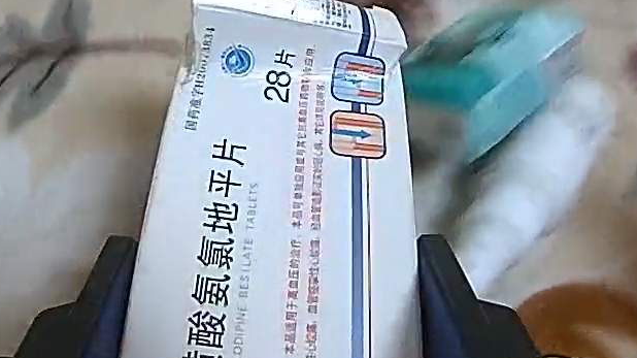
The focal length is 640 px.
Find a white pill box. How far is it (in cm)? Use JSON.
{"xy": [272, 308], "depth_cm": 10.0}
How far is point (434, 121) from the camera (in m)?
0.173
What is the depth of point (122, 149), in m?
0.179
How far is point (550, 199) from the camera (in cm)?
16.7
